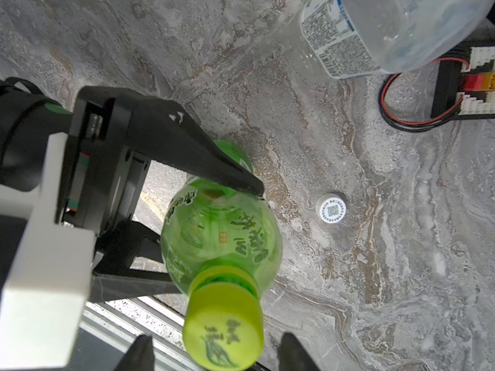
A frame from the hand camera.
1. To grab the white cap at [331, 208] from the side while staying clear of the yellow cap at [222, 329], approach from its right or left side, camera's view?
right
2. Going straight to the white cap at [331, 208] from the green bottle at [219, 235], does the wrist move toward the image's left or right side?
right
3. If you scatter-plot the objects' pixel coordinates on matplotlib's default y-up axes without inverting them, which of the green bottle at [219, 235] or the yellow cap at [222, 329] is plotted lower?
the green bottle
